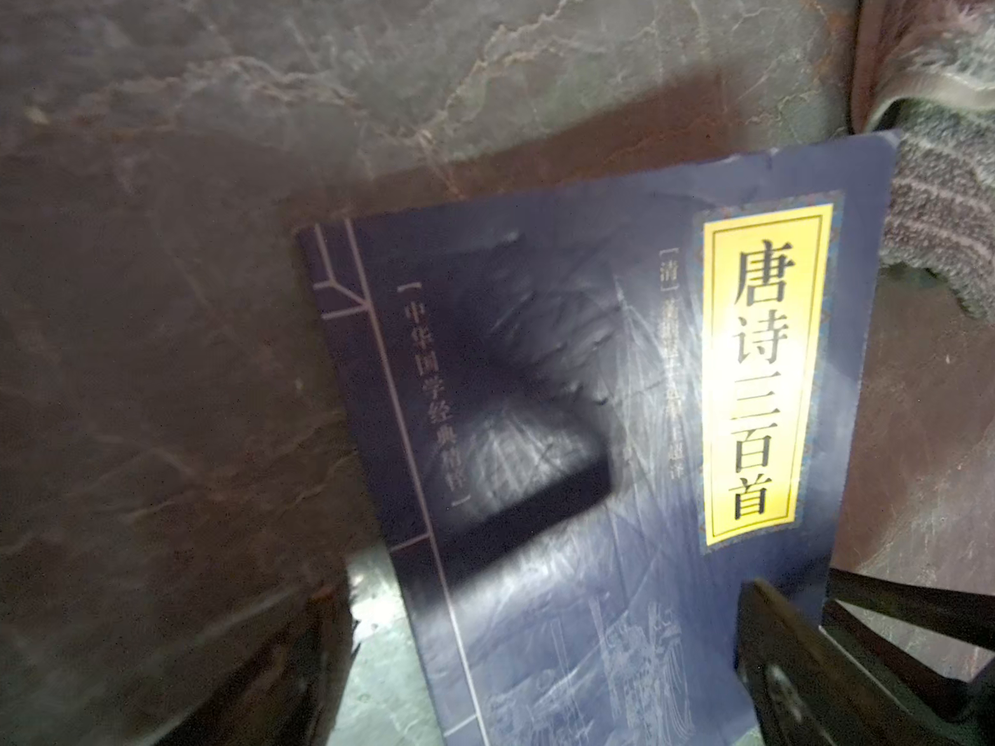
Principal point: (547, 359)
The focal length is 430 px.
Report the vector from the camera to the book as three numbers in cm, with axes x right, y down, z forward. [1.3, -0.3, 10.2]
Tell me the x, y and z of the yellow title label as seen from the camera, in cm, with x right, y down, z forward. [5.3, -2.4, 10.4]
